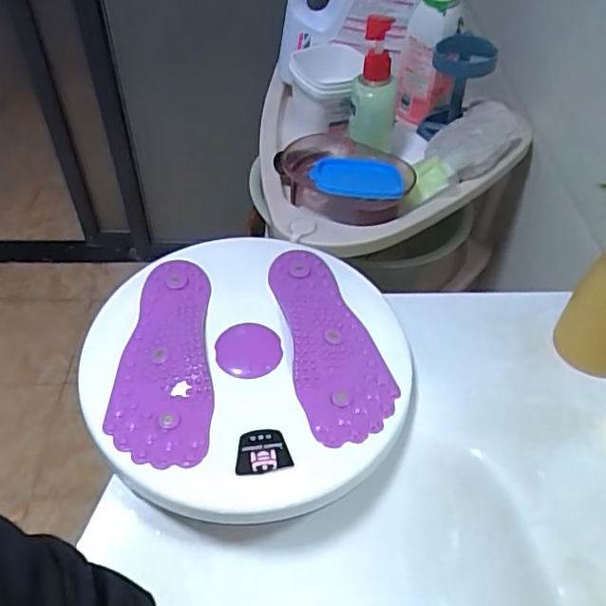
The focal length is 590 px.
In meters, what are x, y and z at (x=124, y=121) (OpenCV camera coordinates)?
(-0.483, -0.493, 1.590)

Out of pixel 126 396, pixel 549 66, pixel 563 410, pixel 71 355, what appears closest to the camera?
pixel 126 396

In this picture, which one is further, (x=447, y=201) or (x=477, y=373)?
(x=447, y=201)

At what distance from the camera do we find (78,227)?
1.93m

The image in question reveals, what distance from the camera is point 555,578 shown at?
1.308 ft

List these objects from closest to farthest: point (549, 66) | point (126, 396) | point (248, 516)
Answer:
point (248, 516), point (126, 396), point (549, 66)

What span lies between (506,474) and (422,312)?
167 mm

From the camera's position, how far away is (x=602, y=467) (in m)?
0.45

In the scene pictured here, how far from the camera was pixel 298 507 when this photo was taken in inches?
15.73

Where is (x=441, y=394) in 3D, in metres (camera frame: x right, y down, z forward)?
(0.118, 0.078, 0.501)

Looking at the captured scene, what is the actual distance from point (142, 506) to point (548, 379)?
0.35 m

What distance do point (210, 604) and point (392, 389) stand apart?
21.1cm

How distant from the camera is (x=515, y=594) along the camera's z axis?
42.0cm

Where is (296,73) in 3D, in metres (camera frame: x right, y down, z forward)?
(-0.008, -0.289, 0.738)

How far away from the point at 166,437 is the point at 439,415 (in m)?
0.22

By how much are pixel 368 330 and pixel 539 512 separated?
18.7cm

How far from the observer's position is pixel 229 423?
43.0cm

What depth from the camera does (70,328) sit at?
5.295 feet

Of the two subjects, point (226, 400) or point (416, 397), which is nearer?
point (226, 400)

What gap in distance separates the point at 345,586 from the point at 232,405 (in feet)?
0.56

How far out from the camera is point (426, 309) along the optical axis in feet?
1.82

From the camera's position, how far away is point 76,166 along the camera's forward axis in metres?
1.79

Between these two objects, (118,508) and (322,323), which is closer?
(118,508)
